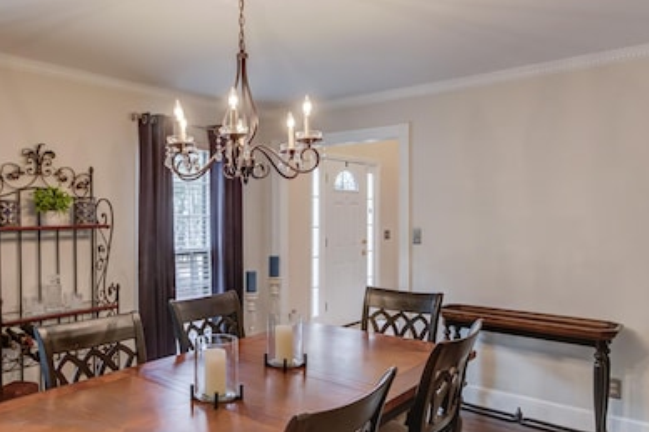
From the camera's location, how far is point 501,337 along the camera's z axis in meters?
3.97

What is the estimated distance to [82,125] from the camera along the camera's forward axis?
11.4 ft

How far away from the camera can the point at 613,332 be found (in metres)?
3.33

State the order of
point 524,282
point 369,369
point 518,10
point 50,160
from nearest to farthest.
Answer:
1. point 369,369
2. point 518,10
3. point 50,160
4. point 524,282

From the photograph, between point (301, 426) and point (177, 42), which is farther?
point (177, 42)

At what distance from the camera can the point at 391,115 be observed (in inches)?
173

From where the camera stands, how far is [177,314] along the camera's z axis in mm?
2635

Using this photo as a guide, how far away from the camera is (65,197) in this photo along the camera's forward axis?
3167 mm

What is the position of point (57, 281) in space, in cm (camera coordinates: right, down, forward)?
(-180, 44, 322)

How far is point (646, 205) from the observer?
11.4 feet

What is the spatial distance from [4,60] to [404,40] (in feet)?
8.21

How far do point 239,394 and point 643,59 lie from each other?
10.5 ft

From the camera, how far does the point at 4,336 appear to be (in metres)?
2.80

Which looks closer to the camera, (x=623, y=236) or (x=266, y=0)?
(x=266, y=0)

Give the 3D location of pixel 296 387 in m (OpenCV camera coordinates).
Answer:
(-0.12, 0.67, 1.99)

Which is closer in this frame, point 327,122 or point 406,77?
point 406,77

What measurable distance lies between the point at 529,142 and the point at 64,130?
10.8ft

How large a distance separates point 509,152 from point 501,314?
3.80 ft

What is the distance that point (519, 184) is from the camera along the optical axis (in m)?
3.89

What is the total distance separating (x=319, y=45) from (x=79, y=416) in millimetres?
2405

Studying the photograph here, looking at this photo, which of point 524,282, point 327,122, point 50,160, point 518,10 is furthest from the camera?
point 327,122

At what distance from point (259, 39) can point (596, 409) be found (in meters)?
3.02

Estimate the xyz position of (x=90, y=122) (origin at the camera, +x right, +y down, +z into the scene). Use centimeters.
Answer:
(-171, -68, 352)
